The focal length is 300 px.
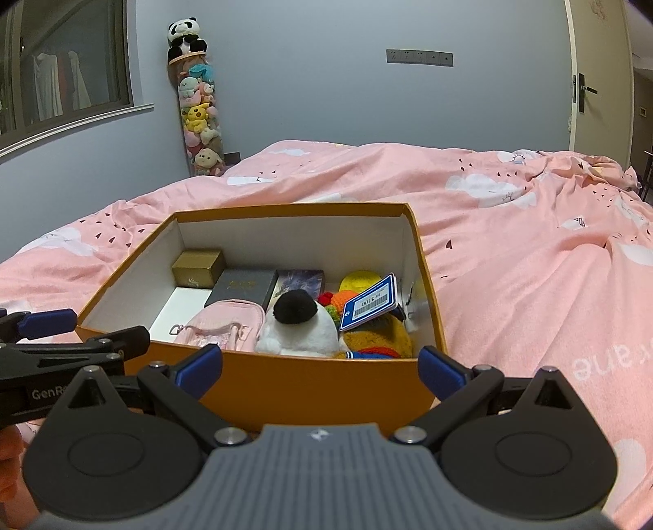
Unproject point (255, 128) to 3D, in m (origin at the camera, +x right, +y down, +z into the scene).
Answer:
(-0.462, -1.001, 1.897)

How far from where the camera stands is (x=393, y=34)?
55.64 inches

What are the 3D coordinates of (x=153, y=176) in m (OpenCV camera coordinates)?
(-1.046, -0.606, 1.620)

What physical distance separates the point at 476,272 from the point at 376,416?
0.645ft

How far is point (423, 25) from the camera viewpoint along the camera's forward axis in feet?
4.373

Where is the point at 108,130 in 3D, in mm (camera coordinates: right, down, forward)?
(-1139, -769, 1197)

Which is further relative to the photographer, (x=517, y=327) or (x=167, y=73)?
(x=167, y=73)

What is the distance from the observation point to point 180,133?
179.3 centimetres

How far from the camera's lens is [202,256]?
0.369m

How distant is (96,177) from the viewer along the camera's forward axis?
1.183m

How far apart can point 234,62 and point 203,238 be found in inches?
75.29

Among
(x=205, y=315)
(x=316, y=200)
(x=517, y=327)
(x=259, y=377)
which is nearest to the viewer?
(x=259, y=377)

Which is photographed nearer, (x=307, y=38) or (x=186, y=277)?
(x=186, y=277)

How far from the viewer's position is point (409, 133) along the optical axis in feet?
5.672

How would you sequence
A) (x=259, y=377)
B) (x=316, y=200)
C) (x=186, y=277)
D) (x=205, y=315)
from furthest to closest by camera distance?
(x=316, y=200) > (x=186, y=277) > (x=205, y=315) > (x=259, y=377)

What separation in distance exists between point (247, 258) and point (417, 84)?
1.771m

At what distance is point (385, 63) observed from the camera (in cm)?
152.8

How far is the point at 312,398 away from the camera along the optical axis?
19.0 centimetres

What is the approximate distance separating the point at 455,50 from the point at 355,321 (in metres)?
1.965

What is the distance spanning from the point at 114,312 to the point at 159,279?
0.087 metres

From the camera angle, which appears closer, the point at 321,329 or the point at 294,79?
the point at 321,329

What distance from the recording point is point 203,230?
0.372m

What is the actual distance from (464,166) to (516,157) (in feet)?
1.443
